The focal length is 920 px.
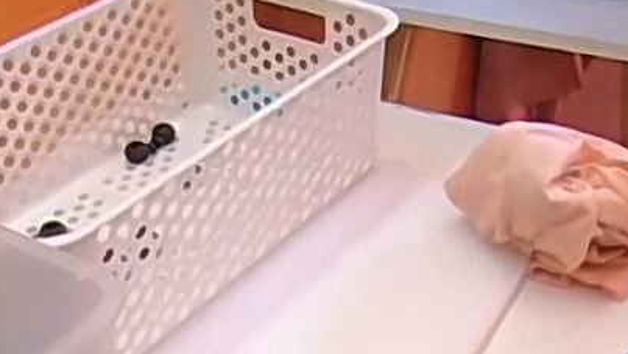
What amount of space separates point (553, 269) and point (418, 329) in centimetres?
9.2

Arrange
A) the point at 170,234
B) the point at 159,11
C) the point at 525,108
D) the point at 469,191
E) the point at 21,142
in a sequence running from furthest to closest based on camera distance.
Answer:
1. the point at 525,108
2. the point at 159,11
3. the point at 21,142
4. the point at 469,191
5. the point at 170,234

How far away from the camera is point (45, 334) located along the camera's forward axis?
405 mm

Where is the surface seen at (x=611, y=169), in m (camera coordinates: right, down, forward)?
(0.179, -0.005, 0.550)

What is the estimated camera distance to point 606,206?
1.736 ft

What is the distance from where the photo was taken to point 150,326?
1.665 ft

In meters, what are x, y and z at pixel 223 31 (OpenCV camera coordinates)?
(-0.070, -0.112, 0.724)

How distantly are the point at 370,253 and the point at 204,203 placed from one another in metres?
0.137

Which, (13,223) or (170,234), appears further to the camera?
(13,223)

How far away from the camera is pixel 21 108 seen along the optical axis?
24.86 inches

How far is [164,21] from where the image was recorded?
717 millimetres

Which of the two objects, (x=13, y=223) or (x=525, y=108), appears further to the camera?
(x=525, y=108)

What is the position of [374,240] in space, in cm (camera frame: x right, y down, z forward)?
(4.0, 4.2, 60.3)

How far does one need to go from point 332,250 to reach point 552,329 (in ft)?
0.490

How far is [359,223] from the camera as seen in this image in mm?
614

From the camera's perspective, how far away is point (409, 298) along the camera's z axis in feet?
1.865

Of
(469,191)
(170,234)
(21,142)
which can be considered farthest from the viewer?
(21,142)

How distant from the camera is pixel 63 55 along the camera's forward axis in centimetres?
64.8

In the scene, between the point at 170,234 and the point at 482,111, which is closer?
the point at 170,234

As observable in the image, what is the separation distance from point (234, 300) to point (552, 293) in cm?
19.4

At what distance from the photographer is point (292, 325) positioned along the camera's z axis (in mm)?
553

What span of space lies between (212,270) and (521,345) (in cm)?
18.7

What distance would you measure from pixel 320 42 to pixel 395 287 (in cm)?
20.0
